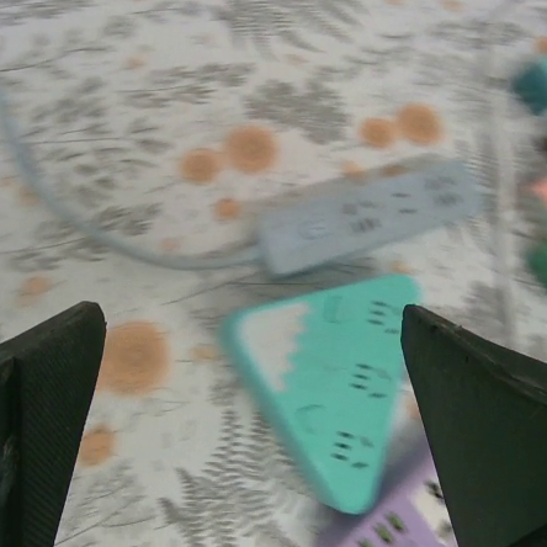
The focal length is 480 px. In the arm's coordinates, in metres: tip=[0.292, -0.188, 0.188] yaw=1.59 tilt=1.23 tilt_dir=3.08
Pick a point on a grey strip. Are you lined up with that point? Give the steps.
Grey strip: at (368, 212)
Going straight down, the gripper lands at: (199, 374)
Offset right in the picture ≈ 0.111 m
Offset up in the picture ≈ 0.108 m
Picture right, in the arm's axes = (cos(yaw), sin(yaw)) = (cos(1.59), sin(1.59)) = (-0.019, 1.000)
Picture up, in the arm's axes = (-sin(yaw), cos(yaw)) = (-1.000, -0.019)
Move = offset right × picture right + offset up × picture up = 0.111 × (-0.019, 1.000) + 0.108 × (-1.000, -0.019) = (-0.110, 0.109) m
Goal = tip + move = (0.292, -0.188) + (-0.110, 0.109) = (0.182, -0.079) m
Distance to move = √((-0.110)² + 0.109²) = 0.155 m
Lined up (within 0.02 m)? 0.155 ≥ 0.02, so no
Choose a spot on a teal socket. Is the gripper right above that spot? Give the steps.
Teal socket: at (343, 373)
Going straight down, the gripper lands at: (199, 374)
Offset right in the picture ≈ 0.083 m
Offset up in the picture ≈ -0.003 m
Picture right, in the arm's axes = (cos(yaw), sin(yaw)) = (cos(1.59), sin(1.59)) = (-0.019, 1.000)
Picture up, in the arm's axes = (-sin(yaw), cos(yaw)) = (-1.000, -0.019)
Move = offset right × picture right + offset up × picture up = 0.083 × (-0.019, 1.000) + (-0.003) × (-1.000, -0.019) = (0.001, 0.083) m
Goal = tip + move = (0.292, -0.188) + (0.001, 0.083) = (0.293, -0.105) m
Distance to move = √(0.001² + 0.083²) = 0.083 m
Lined up (within 0.02 m)? 0.083 ≥ 0.02, so no
